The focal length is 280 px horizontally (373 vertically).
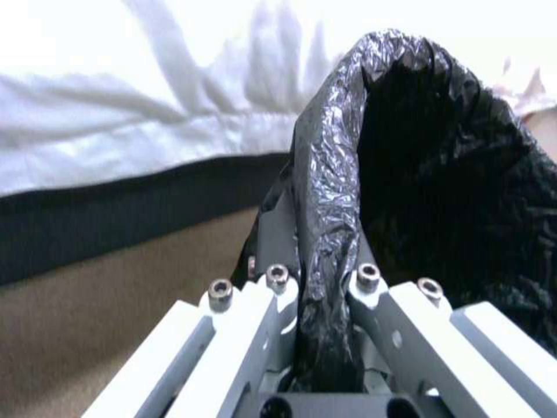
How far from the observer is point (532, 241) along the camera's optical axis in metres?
0.20

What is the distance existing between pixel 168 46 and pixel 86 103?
0.05 metres

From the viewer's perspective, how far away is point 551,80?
2.403 feet

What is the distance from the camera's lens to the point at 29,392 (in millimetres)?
348

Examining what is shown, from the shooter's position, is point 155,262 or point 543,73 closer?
point 155,262

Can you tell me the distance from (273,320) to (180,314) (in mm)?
27

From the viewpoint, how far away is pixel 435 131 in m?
0.19

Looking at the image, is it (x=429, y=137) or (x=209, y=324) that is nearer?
(x=209, y=324)

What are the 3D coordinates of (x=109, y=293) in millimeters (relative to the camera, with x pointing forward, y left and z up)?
(452, 268, -105)

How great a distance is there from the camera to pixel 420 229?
23.6 centimetres

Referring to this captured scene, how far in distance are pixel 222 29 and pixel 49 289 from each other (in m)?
0.43

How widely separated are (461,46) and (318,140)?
15.69 inches

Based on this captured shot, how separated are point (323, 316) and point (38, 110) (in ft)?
0.49

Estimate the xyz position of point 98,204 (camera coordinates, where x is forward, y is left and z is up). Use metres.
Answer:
(0.240, 0.152, 0.001)

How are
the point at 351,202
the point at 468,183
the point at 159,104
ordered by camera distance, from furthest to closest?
the point at 468,183
the point at 159,104
the point at 351,202

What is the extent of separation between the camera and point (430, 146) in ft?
0.65

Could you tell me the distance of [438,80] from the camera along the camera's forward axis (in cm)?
16.4

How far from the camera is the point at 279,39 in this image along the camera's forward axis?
0.18 meters

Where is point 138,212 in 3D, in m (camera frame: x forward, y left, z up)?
(0.277, 0.136, -0.004)

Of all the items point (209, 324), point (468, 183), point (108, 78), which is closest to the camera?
point (209, 324)

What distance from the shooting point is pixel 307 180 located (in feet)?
0.36

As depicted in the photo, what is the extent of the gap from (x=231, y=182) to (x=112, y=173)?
152 mm

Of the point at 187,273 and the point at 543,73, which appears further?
the point at 543,73
